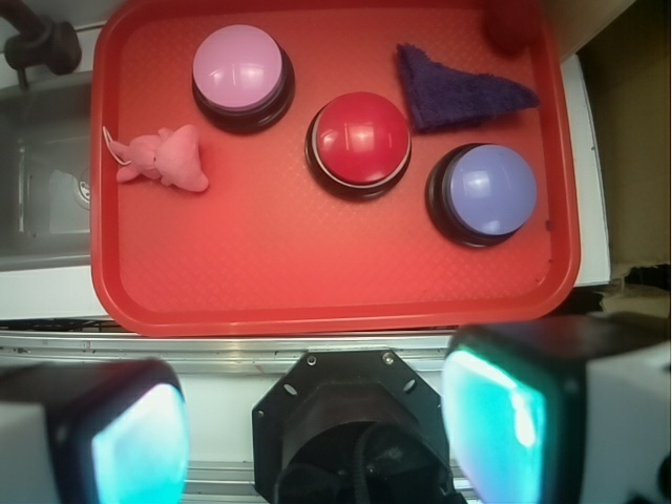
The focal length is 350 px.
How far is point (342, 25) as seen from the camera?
0.995ft

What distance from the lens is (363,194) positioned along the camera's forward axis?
0.288 meters

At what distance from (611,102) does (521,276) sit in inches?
7.14

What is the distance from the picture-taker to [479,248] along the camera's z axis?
0.295m

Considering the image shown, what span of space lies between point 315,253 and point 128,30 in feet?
0.881

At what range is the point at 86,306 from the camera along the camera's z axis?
0.969ft

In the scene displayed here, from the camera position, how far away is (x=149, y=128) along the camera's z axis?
0.297 meters

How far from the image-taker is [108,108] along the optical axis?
291mm

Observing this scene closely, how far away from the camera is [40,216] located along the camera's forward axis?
0.300 m

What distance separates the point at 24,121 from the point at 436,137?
15.17 inches

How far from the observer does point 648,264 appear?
0.869 feet

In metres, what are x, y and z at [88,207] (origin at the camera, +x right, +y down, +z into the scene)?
(-0.206, -0.044, 0.299)

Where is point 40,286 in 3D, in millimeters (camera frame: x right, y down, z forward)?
(-252, 26, 297)

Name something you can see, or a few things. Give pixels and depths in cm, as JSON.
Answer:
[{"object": "purple button", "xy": [488, 190], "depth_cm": 26.0}, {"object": "cloth", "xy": [457, 92], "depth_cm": 28.3}]

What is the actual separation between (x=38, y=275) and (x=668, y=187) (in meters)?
0.538
